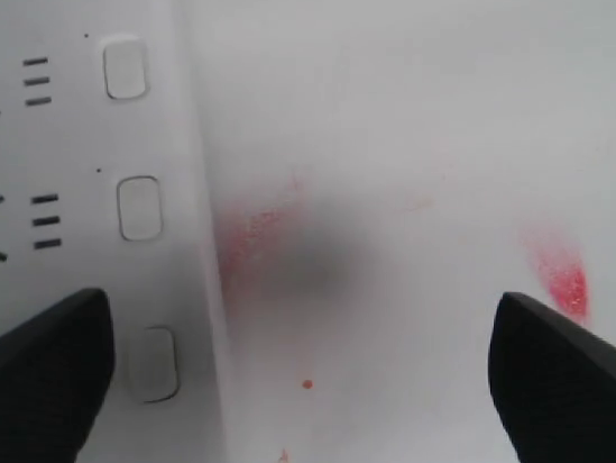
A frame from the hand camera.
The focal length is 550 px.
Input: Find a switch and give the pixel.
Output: (153,365)
